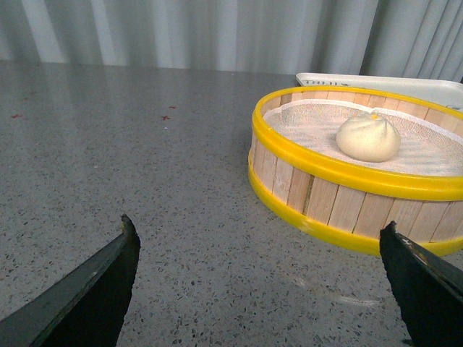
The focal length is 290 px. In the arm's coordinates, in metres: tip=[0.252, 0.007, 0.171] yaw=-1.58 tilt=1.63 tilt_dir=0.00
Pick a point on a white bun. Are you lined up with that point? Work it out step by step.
White bun: at (367, 137)
Where the gripper would land if it went straight down: below the image
Gap right in the image ≈ 0.118 m
Gap up in the image ≈ 0.176 m
Image right, in the arm's axes = (cos(yaw), sin(yaw)) = (cos(-1.58), sin(-1.58)) = (-0.009, -1.000)
Image up, in the arm's axes = (-sin(yaw), cos(yaw)) = (1.000, -0.009)
Move = gap right × image right + gap up × image up = 0.118 × (-0.009, -1.000) + 0.176 × (1.000, -0.009) = (0.175, -0.120) m
Goal = tip + move = (0.252, 0.007) + (0.175, -0.120) = (0.427, -0.113) m
Length of the move = √(0.175² + (-0.120)²) = 0.212 m
Lined up (within 0.02 m)? 0.212 ≥ 0.02, so no
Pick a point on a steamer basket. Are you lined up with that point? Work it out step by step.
Steamer basket: at (340, 202)
Where the gripper would land if it went straight down: below the image
Gap right in the image ≈ 0.068 m
Gap up in the image ≈ 0.091 m
Image right, in the arm's axes = (cos(yaw), sin(yaw)) = (cos(-1.58), sin(-1.58)) = (-0.009, -1.000)
Image up, in the arm's axes = (-sin(yaw), cos(yaw)) = (1.000, -0.009)
Move = gap right × image right + gap up × image up = 0.068 × (-0.009, -1.000) + 0.091 × (1.000, -0.009) = (0.090, -0.069) m
Goal = tip + move = (0.252, 0.007) + (0.090, -0.069) = (0.342, -0.062) m
Length of the move = √(0.090² + (-0.069)²) = 0.113 m
Lined up (within 0.02 m)? 0.113 ≥ 0.02, so no
